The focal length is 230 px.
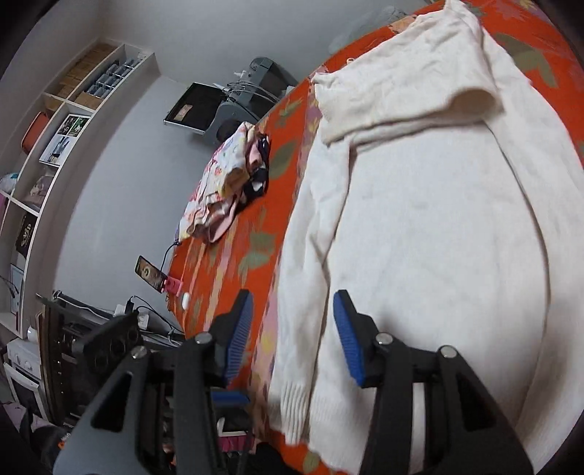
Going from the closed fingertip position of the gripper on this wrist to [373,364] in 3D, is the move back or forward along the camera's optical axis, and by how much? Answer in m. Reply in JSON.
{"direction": "back", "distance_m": 0.060}

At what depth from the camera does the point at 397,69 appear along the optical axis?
173 millimetres

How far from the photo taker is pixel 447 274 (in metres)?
0.110

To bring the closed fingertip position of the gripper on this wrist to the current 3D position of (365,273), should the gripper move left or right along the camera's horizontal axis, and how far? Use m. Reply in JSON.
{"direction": "right", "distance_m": 0.053}

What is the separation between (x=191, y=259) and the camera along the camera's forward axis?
0.750 m

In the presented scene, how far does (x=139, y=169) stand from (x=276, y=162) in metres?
1.115

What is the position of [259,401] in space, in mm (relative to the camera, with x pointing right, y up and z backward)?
(-42, -201, -217)

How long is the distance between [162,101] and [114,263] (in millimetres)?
1100

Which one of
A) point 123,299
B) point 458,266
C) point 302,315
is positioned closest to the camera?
point 458,266

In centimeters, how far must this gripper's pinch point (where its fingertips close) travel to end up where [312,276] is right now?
7.8

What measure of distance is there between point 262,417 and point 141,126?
1551mm

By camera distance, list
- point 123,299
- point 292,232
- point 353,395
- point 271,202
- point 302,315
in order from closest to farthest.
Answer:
point 353,395, point 302,315, point 292,232, point 271,202, point 123,299

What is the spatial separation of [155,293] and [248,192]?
3.273 feet

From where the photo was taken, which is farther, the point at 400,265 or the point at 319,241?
the point at 319,241

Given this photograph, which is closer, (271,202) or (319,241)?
(319,241)

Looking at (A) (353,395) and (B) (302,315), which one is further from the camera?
(B) (302,315)

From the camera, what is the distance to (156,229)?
1090mm

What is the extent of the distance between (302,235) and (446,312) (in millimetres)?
165

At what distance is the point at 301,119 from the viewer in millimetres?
374

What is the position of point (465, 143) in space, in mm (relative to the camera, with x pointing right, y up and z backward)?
(127, 69, -118)

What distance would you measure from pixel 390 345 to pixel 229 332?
2.55 inches

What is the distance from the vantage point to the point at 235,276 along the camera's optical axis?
383 mm

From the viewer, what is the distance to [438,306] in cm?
10.8

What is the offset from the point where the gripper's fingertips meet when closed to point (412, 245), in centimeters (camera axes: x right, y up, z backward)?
(8.0, 3.1, -0.8)

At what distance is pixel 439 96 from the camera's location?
0.401 ft

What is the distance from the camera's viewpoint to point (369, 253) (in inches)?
6.52

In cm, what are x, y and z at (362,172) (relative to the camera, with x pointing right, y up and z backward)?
(6.6, 6.2, -20.1)
